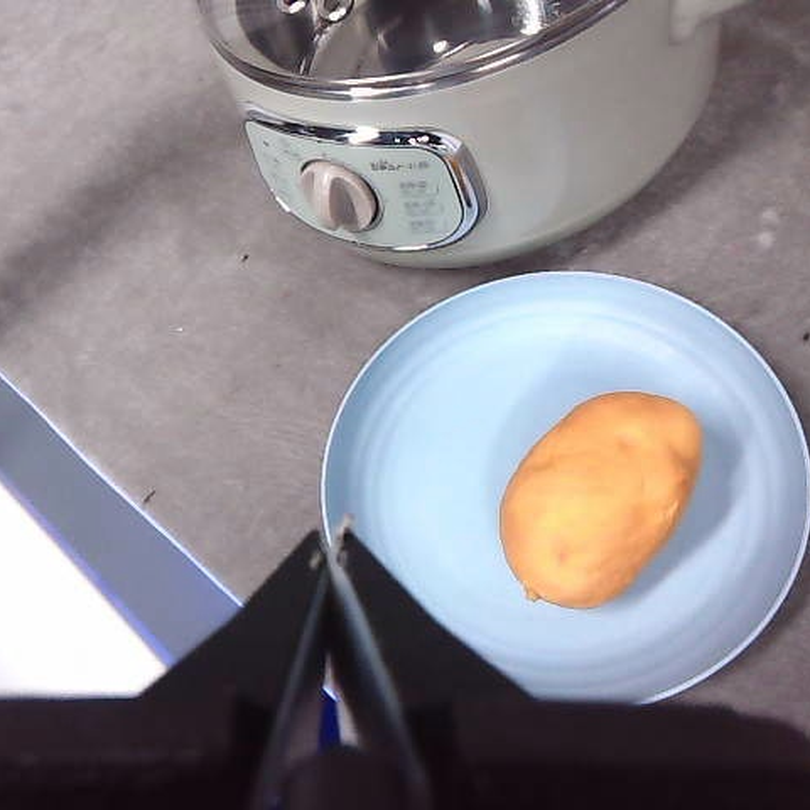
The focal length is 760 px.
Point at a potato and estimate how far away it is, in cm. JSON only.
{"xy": [601, 496], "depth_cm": 27.8}
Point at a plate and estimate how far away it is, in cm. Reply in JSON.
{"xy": [444, 441], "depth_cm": 36.8}
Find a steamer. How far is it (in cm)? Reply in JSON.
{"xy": [453, 120], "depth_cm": 30.5}
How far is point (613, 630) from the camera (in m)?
0.309
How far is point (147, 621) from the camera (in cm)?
39.5
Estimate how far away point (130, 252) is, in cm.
50.2
